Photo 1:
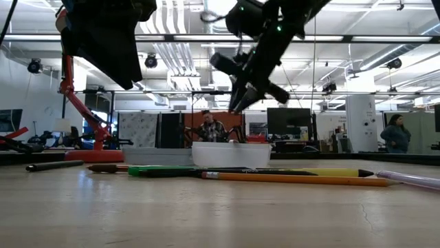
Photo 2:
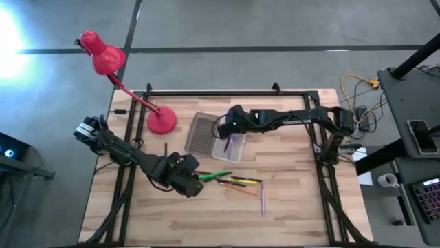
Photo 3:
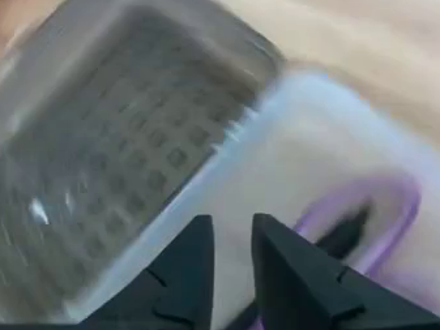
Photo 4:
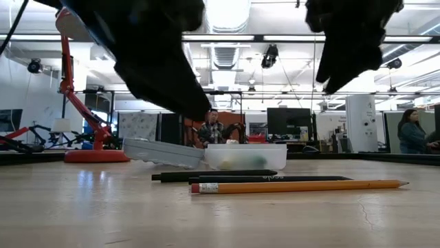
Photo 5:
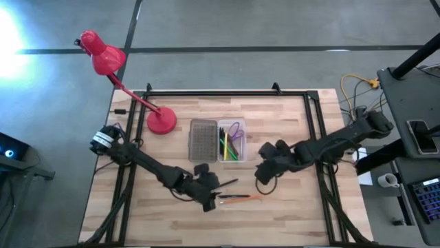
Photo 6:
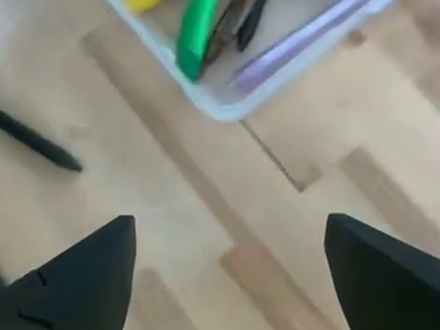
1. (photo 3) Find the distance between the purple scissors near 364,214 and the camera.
21 centimeters
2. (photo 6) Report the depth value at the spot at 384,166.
23 centimeters
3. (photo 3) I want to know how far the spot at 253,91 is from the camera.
24 centimeters
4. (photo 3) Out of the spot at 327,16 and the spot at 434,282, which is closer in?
the spot at 434,282
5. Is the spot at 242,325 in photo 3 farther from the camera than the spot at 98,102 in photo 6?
no
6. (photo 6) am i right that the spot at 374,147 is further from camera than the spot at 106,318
yes
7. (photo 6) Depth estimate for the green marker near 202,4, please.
22 centimeters
